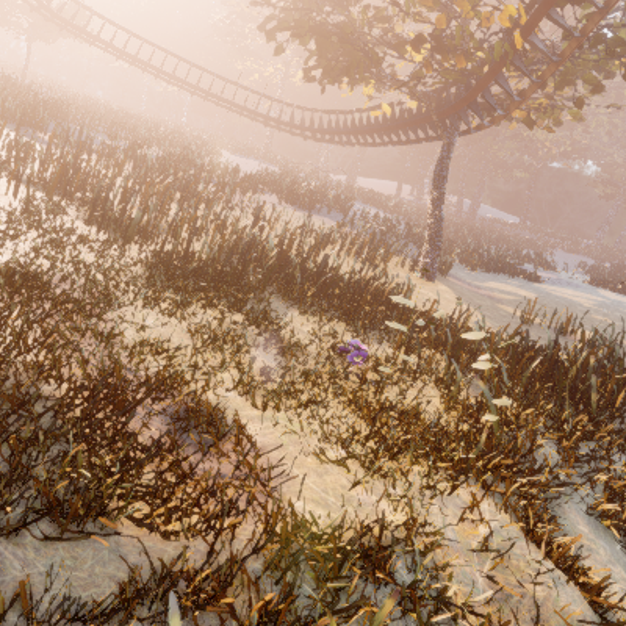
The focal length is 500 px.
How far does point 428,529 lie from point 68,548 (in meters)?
3.82

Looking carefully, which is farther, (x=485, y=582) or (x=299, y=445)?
(x=299, y=445)

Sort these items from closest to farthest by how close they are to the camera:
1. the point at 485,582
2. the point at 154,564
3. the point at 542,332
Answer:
1. the point at 154,564
2. the point at 485,582
3. the point at 542,332

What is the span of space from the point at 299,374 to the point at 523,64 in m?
13.5

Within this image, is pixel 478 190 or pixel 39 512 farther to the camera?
pixel 478 190

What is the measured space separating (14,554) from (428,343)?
11.1 meters

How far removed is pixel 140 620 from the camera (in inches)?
151

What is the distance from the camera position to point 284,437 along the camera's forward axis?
7110 millimetres

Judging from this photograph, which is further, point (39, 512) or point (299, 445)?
point (299, 445)

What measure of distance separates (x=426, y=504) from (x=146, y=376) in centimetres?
375

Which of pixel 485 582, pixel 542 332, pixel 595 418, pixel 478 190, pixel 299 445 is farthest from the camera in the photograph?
pixel 478 190

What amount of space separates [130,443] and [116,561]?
1.38 m

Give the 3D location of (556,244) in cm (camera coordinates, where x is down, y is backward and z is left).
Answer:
(-1081, -7935, -3514)

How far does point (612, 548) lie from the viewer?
8.02 m

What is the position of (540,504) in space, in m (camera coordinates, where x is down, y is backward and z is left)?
(2.39, -7.42, -2.85)

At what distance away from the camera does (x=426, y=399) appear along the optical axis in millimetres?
10641

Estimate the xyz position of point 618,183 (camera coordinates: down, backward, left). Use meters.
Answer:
(-20.29, -81.23, -45.40)

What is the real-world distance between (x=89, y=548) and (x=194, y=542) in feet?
3.35

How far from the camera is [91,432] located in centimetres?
504

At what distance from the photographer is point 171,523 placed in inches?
191

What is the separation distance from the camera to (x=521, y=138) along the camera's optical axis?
5731 cm

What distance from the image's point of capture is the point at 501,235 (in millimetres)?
55763

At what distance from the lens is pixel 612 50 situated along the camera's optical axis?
15.8 meters
